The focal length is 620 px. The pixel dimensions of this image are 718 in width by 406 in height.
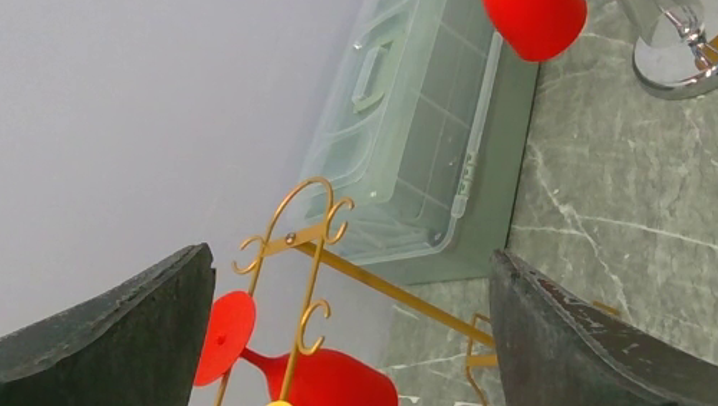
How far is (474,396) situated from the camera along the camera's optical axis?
2.285 feet

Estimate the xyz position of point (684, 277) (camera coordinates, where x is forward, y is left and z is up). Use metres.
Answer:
(0.566, -0.302, -0.069)

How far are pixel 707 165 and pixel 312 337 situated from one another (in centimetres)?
50.5

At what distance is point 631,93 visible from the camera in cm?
71.8

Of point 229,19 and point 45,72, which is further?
point 229,19

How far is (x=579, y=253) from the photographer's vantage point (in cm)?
67.3

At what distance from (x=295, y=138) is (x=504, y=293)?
0.733m

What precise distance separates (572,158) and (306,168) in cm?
33.5

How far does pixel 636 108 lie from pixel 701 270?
0.223 meters

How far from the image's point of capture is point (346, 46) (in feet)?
2.922

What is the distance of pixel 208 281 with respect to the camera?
0.148 metres

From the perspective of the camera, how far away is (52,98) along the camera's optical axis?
0.685 meters

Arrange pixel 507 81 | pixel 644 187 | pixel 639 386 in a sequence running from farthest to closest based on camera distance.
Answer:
pixel 507 81
pixel 644 187
pixel 639 386

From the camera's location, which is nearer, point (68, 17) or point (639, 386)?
point (639, 386)

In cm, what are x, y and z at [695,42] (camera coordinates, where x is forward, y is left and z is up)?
(65.5, -36.6, 17.4)

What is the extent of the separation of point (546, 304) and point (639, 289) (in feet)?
1.811

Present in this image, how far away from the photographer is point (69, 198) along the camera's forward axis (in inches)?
26.78

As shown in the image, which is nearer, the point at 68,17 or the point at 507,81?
the point at 68,17

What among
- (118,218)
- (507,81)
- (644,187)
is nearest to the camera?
(644,187)

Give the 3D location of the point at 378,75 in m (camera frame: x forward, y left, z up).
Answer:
(0.769, -0.025, 0.159)

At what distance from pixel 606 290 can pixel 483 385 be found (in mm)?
175

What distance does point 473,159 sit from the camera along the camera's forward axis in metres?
0.719

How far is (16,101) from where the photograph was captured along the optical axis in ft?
2.180
